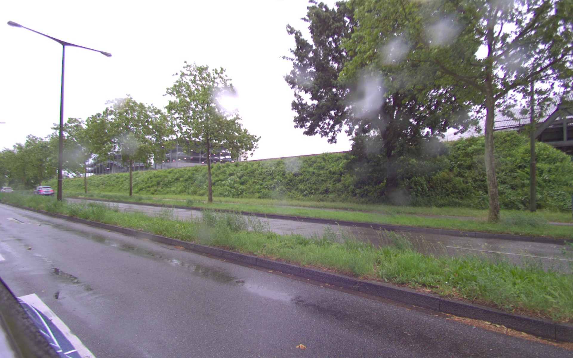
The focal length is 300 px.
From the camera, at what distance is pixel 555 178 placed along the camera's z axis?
19.0 metres

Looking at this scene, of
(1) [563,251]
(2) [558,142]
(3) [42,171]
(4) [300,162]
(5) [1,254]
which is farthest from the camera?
(3) [42,171]

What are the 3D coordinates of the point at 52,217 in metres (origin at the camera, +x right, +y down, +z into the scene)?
(-11.28, 1.91, 14.65)

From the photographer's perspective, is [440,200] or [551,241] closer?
[551,241]

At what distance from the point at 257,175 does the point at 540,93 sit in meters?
31.8

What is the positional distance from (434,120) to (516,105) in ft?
16.8

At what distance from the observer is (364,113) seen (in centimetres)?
1974

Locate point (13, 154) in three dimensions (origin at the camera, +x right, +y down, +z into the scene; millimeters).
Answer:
(-63931, -5390, 70854)

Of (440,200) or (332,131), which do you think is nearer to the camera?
(440,200)

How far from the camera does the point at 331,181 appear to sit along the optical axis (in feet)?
105

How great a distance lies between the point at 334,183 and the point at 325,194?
175cm

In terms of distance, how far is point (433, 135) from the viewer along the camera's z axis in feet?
79.2

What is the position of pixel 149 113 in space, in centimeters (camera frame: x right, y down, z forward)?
(-1429, -679, 3212)

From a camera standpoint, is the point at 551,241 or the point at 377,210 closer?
the point at 551,241

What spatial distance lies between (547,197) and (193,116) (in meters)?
23.5

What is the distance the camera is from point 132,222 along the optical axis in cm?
975

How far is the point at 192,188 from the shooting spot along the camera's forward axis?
155ft

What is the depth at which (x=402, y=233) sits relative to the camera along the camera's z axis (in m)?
11.3

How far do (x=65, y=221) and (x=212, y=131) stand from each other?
11.3 metres

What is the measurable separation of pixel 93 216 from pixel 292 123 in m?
16.2

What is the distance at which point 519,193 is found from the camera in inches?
763

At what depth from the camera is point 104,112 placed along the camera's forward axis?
110 ft

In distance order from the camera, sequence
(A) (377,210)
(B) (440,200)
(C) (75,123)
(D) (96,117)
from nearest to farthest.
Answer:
(A) (377,210), (B) (440,200), (D) (96,117), (C) (75,123)
